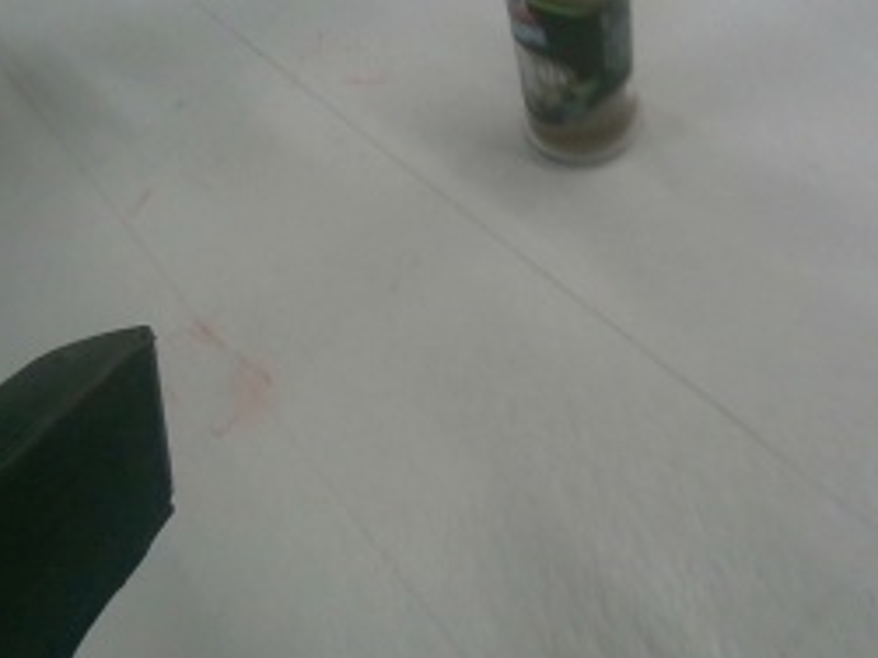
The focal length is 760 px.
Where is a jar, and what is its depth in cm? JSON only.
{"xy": [571, 36], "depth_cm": 22.3}
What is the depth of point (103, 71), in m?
0.357
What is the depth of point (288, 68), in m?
0.331
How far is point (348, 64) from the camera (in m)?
0.326
